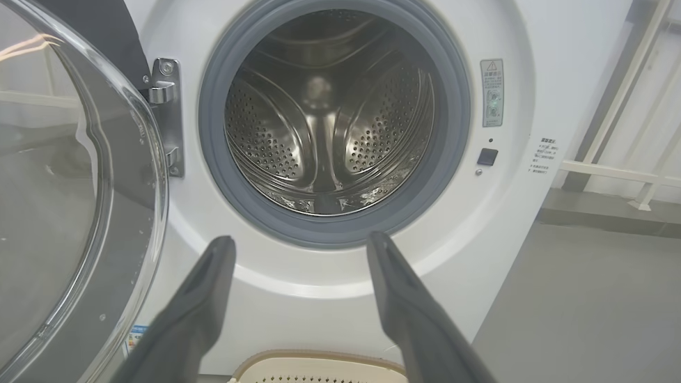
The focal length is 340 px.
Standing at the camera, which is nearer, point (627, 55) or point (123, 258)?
point (123, 258)

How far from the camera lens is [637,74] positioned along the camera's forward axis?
1.184m

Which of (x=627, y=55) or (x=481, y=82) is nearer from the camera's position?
(x=481, y=82)

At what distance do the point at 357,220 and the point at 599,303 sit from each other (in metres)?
0.849

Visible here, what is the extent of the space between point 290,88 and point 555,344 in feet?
2.654

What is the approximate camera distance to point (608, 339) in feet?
2.784

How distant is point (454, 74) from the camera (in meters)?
0.391

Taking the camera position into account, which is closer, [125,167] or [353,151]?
[125,167]

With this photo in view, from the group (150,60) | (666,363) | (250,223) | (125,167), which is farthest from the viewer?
(666,363)

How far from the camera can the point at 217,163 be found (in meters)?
0.403

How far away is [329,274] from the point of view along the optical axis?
20.11 inches

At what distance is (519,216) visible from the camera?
1.571 ft

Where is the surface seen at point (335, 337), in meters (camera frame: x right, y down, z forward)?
(-0.010, 0.229, 0.547)

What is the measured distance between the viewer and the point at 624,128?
1.285 metres

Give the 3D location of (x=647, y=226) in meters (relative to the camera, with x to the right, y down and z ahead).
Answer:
(1.126, 0.129, 1.332)

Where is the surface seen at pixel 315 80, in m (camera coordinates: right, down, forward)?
(-0.050, -0.218, 0.673)

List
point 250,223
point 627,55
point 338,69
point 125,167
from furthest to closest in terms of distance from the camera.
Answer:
point 627,55 → point 338,69 → point 250,223 → point 125,167

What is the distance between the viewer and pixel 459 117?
417 millimetres

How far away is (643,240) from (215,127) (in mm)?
1578

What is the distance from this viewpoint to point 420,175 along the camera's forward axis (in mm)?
464

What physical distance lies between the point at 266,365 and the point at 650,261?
1.324m

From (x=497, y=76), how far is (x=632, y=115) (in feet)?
3.977

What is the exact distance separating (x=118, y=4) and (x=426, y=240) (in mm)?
444
